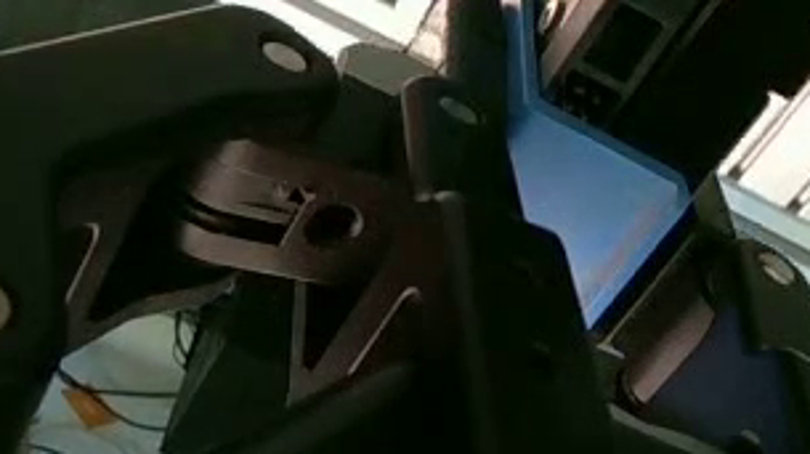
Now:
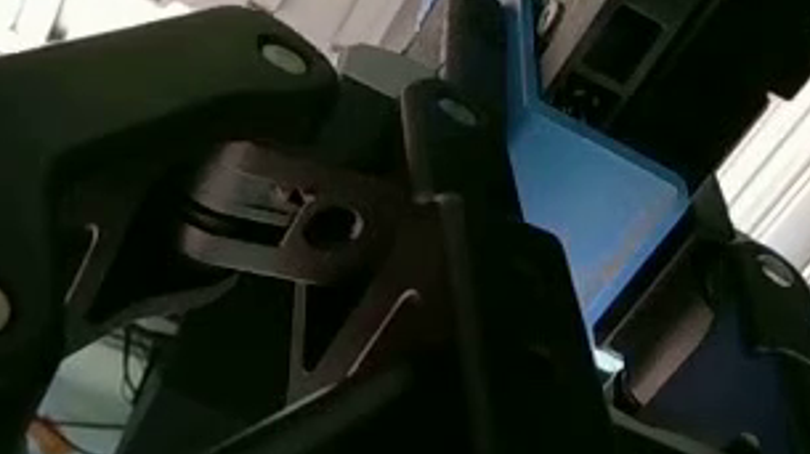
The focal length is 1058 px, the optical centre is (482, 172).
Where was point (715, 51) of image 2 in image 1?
moved
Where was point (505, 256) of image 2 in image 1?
on the gripper
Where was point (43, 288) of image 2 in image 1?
on the gripper
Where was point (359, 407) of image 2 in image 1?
on the gripper
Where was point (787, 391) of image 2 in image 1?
on the gripper
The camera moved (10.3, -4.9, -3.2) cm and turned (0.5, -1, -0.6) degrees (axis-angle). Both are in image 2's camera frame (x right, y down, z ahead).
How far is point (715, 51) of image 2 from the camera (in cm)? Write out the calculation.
Same point in image 1: it moved, so can't triangulate
Estimated depth ≈ 13.3 cm
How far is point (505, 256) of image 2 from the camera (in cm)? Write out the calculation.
Same point in image 1: it moves with the camera, so can't triangulate
Estimated depth ≈ 9.6 cm
